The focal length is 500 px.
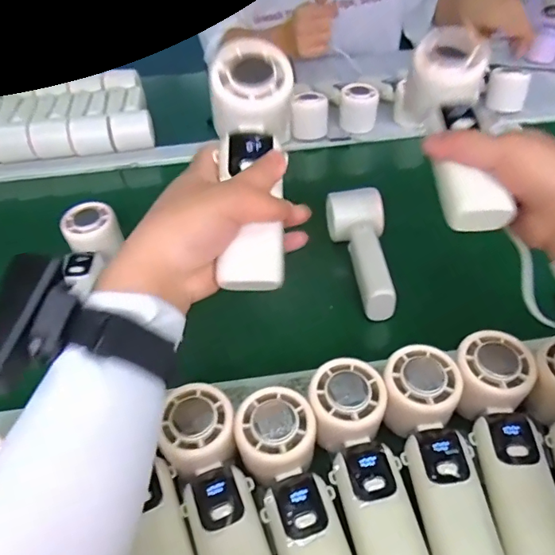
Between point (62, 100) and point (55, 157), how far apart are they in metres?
0.126

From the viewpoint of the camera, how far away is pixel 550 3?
1044 mm

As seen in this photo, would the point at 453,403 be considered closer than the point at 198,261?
No

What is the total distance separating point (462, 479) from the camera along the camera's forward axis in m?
0.326

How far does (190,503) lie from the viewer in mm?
329

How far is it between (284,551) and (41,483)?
0.519 feet

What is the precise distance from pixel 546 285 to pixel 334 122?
496 millimetres

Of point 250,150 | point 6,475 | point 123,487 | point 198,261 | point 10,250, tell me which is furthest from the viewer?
point 10,250

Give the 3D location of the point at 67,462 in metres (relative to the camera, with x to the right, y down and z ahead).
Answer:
(-0.101, 0.089, 0.240)

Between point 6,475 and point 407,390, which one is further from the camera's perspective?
point 407,390

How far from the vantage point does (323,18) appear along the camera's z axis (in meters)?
0.776

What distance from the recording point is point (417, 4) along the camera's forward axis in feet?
3.109

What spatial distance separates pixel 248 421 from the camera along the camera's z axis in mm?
344

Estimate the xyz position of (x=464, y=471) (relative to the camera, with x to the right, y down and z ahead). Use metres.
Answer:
(0.123, 0.128, 0.329)

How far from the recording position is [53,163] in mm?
722

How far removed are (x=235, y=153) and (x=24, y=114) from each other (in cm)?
57.8

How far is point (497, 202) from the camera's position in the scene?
1.064 ft

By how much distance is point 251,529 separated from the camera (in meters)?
0.321

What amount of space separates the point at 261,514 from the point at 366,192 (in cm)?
34.8

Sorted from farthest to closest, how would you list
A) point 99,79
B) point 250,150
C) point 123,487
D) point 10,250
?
point 99,79, point 10,250, point 250,150, point 123,487

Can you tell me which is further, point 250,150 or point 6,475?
point 250,150

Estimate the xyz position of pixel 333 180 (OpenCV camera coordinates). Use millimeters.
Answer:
(90, -156, 797)

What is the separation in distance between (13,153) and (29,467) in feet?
1.993
